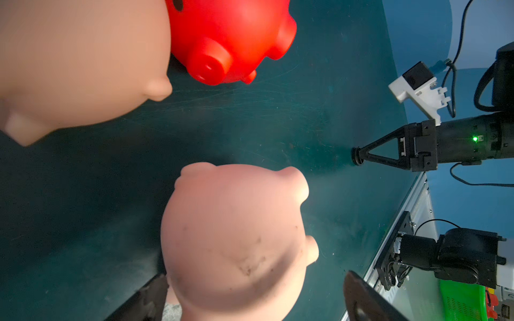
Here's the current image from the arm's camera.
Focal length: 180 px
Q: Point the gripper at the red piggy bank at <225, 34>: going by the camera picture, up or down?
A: Go up to aim at the red piggy bank at <225, 34>.
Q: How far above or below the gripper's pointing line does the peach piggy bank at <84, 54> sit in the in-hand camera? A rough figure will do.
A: That's 94 mm up, gripper frame.
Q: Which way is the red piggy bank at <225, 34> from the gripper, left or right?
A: Left, I think.
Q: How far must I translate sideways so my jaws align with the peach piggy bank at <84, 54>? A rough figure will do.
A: About 74 mm left.
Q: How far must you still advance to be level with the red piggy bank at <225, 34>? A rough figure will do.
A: Approximately 81 mm.
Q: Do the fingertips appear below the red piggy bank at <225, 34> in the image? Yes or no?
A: Yes.
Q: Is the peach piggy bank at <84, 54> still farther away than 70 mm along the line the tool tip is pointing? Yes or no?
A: no
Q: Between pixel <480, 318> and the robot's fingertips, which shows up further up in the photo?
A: In the photo, the robot's fingertips appear further up.
